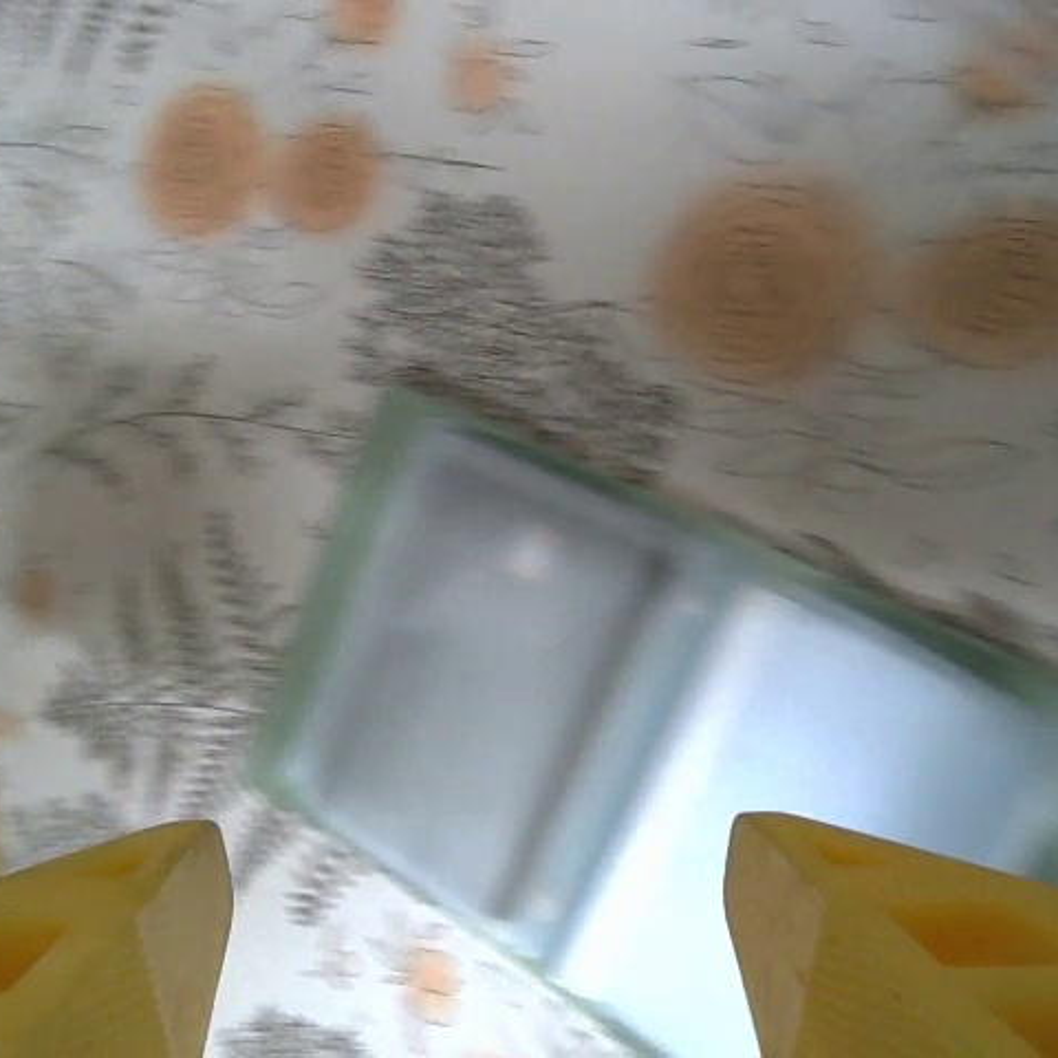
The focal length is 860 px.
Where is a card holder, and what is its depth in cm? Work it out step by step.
Pixel: (635, 708)
Opposite edges: (584, 999), (780, 561)
Apparent size = sqrt((780 - 584)^2 + (999 - 561)^2) = 480 px
Physical size ≈ 10.1 cm
Depth = focal length * physical size / apparent size = 860 * 10.1 / 480 = 18.1 cm
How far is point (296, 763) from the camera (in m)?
0.21
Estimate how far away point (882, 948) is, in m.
0.06
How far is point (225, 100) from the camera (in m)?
0.22
